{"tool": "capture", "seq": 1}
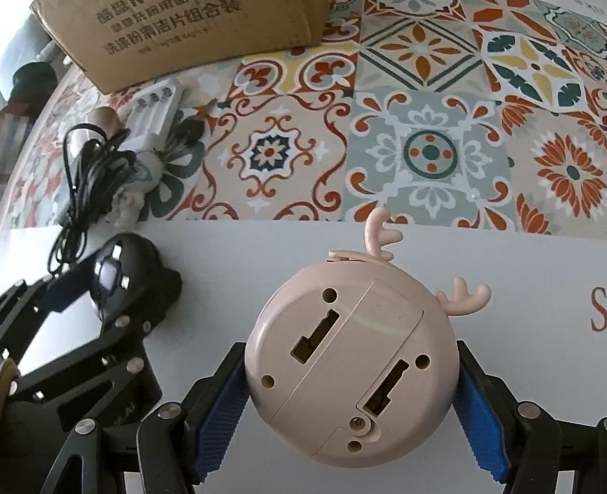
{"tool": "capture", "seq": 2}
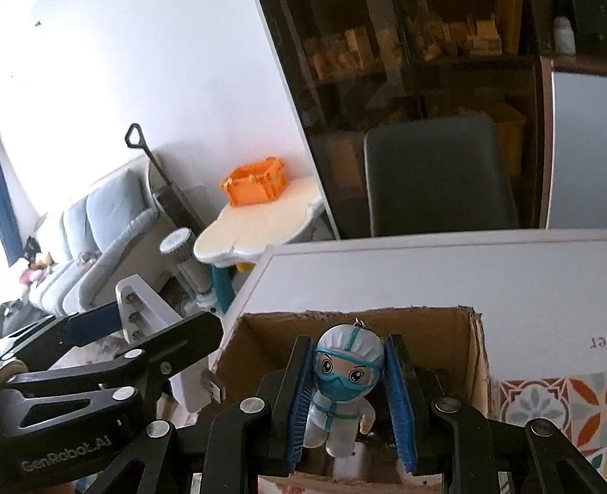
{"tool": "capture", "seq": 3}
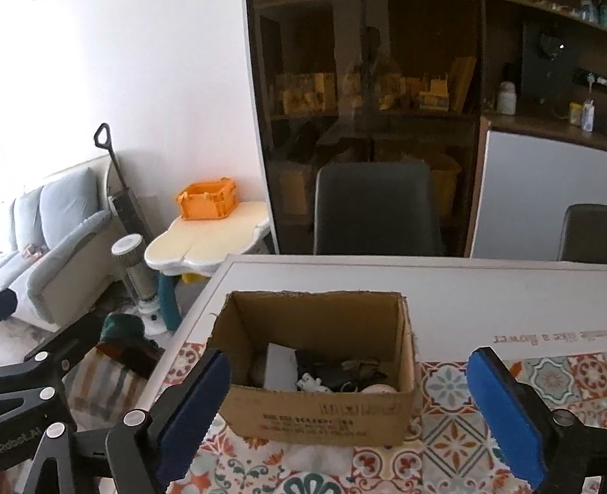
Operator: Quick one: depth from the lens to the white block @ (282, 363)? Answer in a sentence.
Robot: The camera sees the white block @ (282, 363) at a depth of 435mm.
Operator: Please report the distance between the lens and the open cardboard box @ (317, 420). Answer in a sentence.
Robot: Looking through the camera, the open cardboard box @ (317, 420) is about 311mm away.
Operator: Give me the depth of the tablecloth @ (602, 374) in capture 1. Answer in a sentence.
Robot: The image puts the tablecloth @ (602, 374) in capture 1 at a depth of 96mm.
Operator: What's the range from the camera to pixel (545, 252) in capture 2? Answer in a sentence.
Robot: Pixel (545, 252) in capture 2 sits 413mm from the camera.
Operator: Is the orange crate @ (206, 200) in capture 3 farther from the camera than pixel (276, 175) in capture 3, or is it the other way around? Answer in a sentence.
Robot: Between the orange crate @ (206, 200) in capture 3 and pixel (276, 175) in capture 3, the object deeper in the scene is the orange crate @ (206, 200) in capture 3.
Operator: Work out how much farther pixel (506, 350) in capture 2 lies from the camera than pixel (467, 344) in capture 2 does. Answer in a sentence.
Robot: The offset in depth of pixel (506, 350) in capture 2 relative to pixel (467, 344) in capture 2 is 69mm.
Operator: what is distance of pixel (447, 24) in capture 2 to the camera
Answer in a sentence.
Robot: Pixel (447, 24) in capture 2 sits 838mm from the camera.
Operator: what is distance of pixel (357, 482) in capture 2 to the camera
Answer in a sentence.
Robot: From the lens, pixel (357, 482) in capture 2 is about 160mm away.
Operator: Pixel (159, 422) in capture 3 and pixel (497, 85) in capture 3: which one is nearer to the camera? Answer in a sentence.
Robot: Between pixel (159, 422) in capture 3 and pixel (497, 85) in capture 3, the one more in the foreground is pixel (159, 422) in capture 3.
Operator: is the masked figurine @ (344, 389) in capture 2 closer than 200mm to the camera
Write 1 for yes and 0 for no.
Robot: 1
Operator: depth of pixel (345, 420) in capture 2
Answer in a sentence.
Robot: The camera depth at pixel (345, 420) in capture 2 is 106mm.
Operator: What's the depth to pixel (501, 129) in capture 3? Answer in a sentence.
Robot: The estimated depth of pixel (501, 129) in capture 3 from the camera is 852mm.
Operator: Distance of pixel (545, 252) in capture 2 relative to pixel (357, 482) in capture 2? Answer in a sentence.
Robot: A straight line from pixel (357, 482) in capture 2 to pixel (545, 252) in capture 2 would be 467mm long.
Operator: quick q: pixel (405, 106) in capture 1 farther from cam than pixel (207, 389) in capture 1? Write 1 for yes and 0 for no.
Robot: 1
